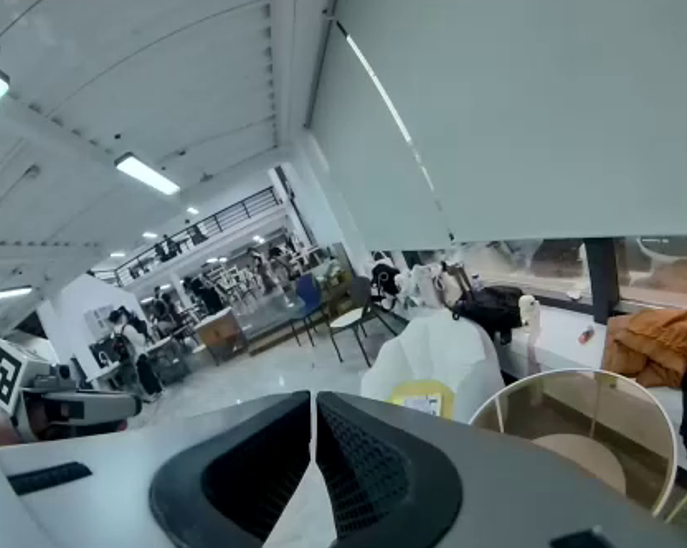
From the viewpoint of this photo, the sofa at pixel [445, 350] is 1.19 metres away.
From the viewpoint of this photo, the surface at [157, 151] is 2.10 metres away.
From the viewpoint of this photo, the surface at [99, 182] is 1.88 metres away.
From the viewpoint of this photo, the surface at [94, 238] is 2.81 metres away.
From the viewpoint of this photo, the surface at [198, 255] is 4.15 metres away.
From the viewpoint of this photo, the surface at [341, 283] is 3.17 metres away.
